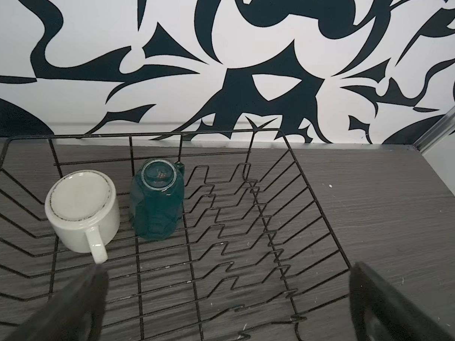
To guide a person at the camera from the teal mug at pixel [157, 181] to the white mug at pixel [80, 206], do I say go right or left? left
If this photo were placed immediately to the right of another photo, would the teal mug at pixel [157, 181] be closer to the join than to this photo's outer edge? yes
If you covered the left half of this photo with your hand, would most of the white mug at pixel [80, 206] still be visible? no
